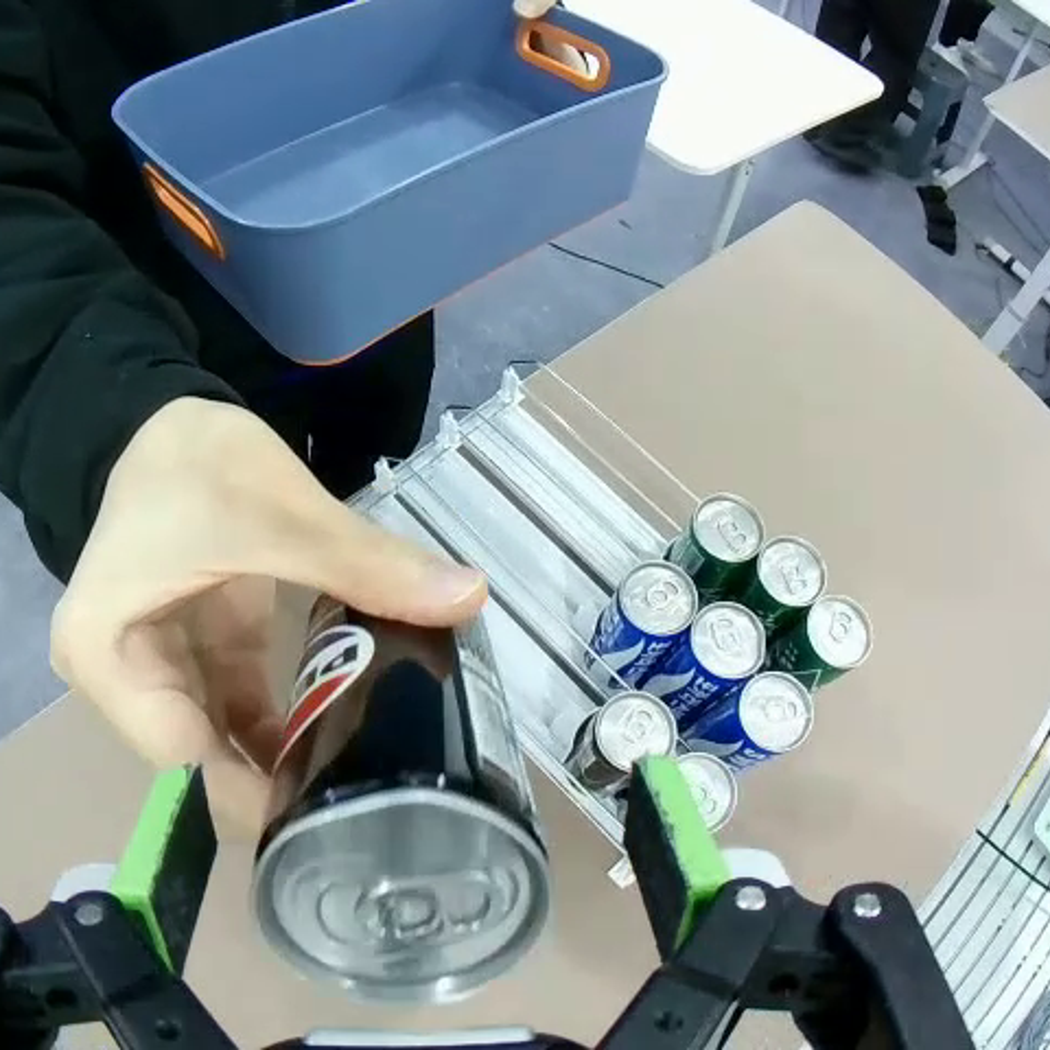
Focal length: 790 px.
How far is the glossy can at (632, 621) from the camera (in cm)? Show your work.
True size ≈ 4.8 cm
Edges: (609, 606), (672, 646)
Size in pixels = √((672 - 609)² + (646 - 606)²) = 75 px
Depth = focal length × true size / size in pixels = 790 × 4.8 / 75 = 50.6 cm
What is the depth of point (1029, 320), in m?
1.979
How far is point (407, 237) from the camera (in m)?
0.351
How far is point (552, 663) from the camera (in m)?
0.604
